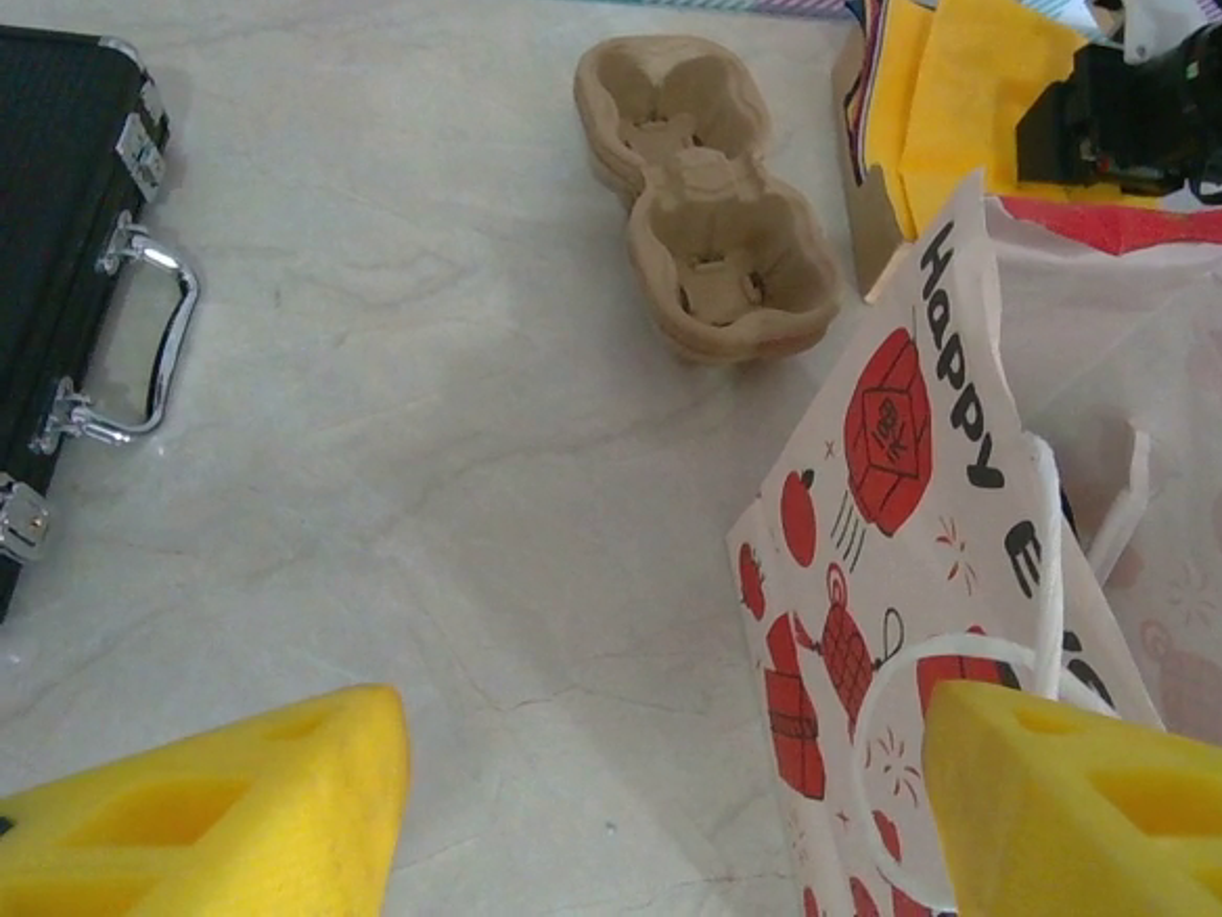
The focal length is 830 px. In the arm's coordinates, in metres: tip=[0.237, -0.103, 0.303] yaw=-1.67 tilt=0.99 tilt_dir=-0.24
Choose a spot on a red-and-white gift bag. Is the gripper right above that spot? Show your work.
Red-and-white gift bag: at (898, 436)
Spot straight below the gripper: (519, 845)
Error right in the picture: about 0.088 m
Error up in the picture: about 0.095 m
Picture right, in the arm's axes = (cos(yaw), sin(yaw)) = (cos(-1.67), sin(-1.67)) = (-0.099, -0.995)
Picture up, in the arm's axes = (-sin(yaw), cos(yaw)) = (0.995, -0.099)
Move = error right * picture right + error up * picture up = 0.088 * (-0.099, -0.995) + 0.095 * (0.995, -0.099) = (0.086, -0.097) m
New position = tip + move = (0.237, -0.103) + (0.086, -0.097) = (0.323, -0.200) m
Length of the move = sqrt(0.086^2 + (-0.097)^2) = 0.130 m
Lined up (within 0.02 m)? 0.130 >= 0.02, so no
